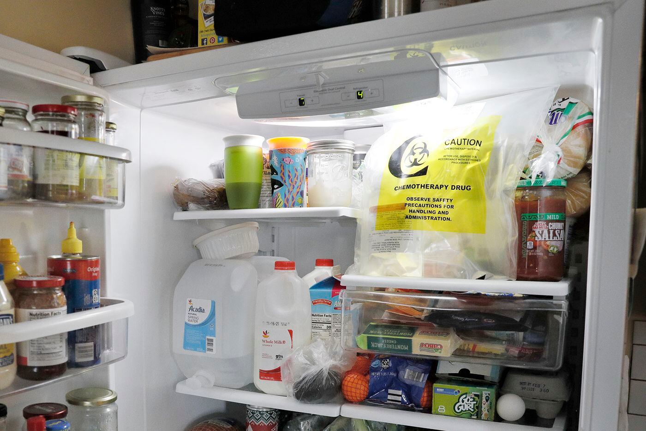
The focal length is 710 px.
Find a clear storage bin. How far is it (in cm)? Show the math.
Pixel: (457, 327)
Edges: (343, 319), (564, 334)
Span in the image = √((564 - 343)² + (334 - 319)²) = 222 px
True span ≈ 35.6 cm
Distance = focal length · true span / span in the image = 710 · 35.6 / 222 = 113.9 cm
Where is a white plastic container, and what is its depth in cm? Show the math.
Pixel: (279, 325)
Edges: (267, 393), (290, 262)
Span in the image = √((290 - 267)² + (393 - 262)²) = 133 px
True span ≈ 24.9 cm
Distance = focal length · true span / span in the image = 710 · 24.9 / 133 = 132.9 cm
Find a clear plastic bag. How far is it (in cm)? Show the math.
Pixel: (448, 190)
Edges: (376, 274), (551, 87)
Span in the image = √((551 - 376)² + (274 - 87)²) = 256 px
True span ≈ 41.5 cm
Distance = focal length · true span / span in the image = 710 · 41.5 / 256 = 115.1 cm
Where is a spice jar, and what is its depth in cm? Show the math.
Pixel: (92, 133)
Edges: (86, 96), (94, 200)
Span in the image = √((94 - 86)² + (200 - 96)²) = 104 px
True span ≈ 16.4 cm
Distance = focal length · true span / span in the image = 710 · 16.4 / 104 = 112.0 cm
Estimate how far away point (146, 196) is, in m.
1.355
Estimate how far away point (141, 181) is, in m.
1.346
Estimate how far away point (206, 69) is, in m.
1.163
